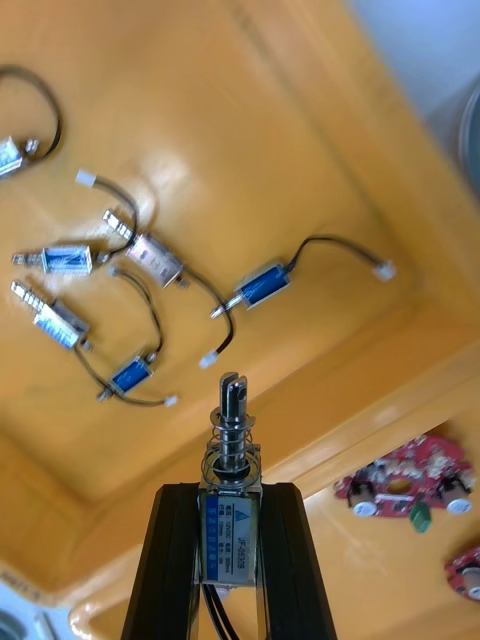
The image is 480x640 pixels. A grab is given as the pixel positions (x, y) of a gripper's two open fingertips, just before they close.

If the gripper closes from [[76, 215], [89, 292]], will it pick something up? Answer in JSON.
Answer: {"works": true}

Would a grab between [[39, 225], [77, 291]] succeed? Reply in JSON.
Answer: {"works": true}

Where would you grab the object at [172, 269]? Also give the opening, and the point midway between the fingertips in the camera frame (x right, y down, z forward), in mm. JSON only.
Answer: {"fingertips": [[111, 286], [157, 210]], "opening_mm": 56, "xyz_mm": [-57, -36, 233]}

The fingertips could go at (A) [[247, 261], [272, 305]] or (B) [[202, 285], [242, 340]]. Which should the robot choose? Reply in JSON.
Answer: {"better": "A", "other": "slips"}

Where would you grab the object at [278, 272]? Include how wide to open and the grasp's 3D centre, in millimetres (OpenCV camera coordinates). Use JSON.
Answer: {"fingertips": [[230, 268], [265, 315]], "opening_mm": 36, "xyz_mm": [11, -11, 240]}

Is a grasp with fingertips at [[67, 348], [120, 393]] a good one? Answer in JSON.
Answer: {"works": false, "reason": "slips"}

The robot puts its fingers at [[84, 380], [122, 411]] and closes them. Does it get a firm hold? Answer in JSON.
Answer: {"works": false, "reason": "misses"}

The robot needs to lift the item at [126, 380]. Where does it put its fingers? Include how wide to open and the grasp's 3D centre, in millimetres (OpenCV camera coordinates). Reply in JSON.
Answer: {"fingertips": [[109, 354], [150, 391]], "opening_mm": 38, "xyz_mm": [-67, 42, 264]}

